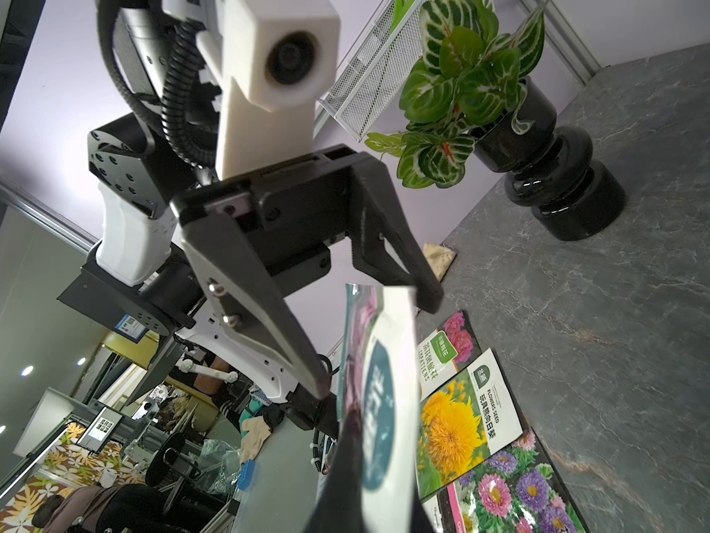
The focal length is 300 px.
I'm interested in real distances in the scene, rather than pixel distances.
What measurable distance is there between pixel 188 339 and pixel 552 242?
52.8cm

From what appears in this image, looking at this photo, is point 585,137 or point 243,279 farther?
point 585,137

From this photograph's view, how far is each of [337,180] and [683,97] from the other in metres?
0.477

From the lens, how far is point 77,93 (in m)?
0.619

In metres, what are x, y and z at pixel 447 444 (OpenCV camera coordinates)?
(0.113, 0.200, 0.363)

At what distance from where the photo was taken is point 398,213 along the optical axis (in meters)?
0.158

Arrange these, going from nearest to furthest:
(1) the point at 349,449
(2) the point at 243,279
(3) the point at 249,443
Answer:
(1) the point at 349,449, (2) the point at 243,279, (3) the point at 249,443

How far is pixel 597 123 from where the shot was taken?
1.503 ft

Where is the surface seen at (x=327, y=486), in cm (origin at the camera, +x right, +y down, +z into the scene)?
(-0.6, 4.6, 6.8)

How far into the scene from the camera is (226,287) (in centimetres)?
13.0

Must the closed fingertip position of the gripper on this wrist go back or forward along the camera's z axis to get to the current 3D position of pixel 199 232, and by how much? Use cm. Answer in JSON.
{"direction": "forward", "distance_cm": 3.4}

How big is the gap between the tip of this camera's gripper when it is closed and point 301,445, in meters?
0.713

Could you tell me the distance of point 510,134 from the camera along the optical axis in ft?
1.031

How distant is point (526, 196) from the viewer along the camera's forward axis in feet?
1.174

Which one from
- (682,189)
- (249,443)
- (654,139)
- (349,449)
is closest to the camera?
(349,449)

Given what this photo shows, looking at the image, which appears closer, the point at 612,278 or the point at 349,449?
the point at 349,449

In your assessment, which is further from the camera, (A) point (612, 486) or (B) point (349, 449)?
(A) point (612, 486)

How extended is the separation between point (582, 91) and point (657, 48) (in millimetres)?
111

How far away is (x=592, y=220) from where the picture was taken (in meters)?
0.342

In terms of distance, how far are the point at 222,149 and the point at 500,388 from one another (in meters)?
0.355

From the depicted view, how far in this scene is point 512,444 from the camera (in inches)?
11.64

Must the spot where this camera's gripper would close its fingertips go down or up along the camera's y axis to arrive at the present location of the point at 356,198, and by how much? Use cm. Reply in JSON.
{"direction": "up", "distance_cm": 8.4}

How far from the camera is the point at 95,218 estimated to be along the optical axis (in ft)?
2.413

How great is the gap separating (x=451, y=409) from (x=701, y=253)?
28.8 centimetres

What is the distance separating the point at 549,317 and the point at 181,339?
0.486m

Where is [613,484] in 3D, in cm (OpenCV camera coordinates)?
(19.1, 14.9, 21.7)

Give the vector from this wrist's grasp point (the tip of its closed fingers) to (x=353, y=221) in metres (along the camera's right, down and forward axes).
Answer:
(-0.004, -0.073, 0.078)
